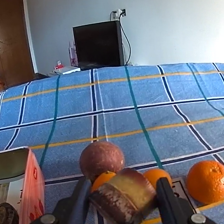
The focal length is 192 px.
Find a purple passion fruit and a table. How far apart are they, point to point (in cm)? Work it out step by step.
Purple passion fruit: pixel (102, 159), depth ≈ 18.8 cm
Table: pixel (160, 114), depth ≈ 34.3 cm
Gap across the image ≈ 10.7 cm
Depth gap = 34.3 − 18.8 = 15.5 cm
Total distance = √(gap across the image² + depth gap²) = √(10.7² + 15.5²) = 18.8 cm
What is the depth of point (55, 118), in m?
0.348
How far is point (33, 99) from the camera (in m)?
0.374
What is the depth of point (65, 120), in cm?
34.3
